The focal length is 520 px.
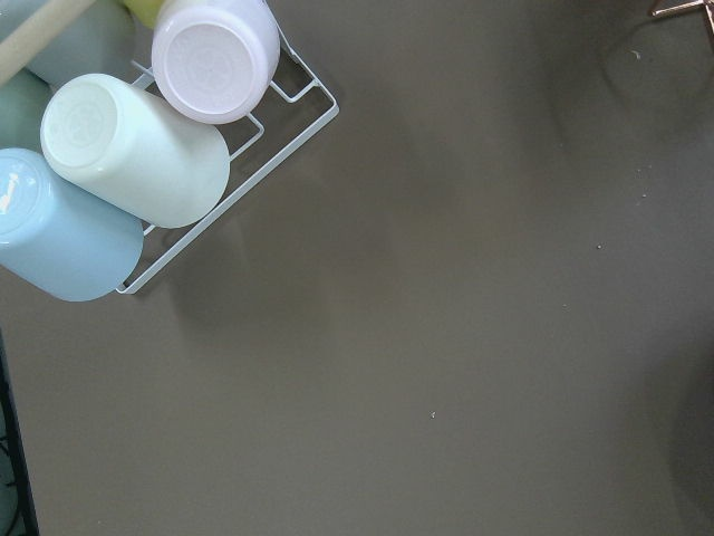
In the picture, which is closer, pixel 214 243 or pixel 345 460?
pixel 345 460

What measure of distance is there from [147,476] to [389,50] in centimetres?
38.8

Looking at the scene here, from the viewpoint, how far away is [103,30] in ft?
1.063

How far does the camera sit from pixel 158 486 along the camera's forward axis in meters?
0.409

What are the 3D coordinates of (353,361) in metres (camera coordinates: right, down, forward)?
(-0.003, 0.069, 0.396)

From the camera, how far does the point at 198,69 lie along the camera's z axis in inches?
10.29

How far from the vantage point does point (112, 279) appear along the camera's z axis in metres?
0.322

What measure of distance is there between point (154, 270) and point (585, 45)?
0.377 m

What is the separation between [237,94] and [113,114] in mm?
61

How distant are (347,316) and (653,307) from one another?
22.1cm

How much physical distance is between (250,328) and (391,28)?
0.862 feet

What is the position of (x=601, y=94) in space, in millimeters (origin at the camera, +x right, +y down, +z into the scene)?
(183, -132, 387)

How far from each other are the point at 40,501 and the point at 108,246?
0.851 ft

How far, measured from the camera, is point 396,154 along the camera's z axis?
404 mm

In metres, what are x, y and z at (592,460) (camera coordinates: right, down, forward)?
(0.167, 0.135, 0.368)

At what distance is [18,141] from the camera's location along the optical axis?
1.053ft

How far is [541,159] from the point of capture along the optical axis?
0.389 m

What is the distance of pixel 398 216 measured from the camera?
400 mm

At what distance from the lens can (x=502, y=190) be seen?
15.41 inches

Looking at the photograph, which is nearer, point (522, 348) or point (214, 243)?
point (522, 348)
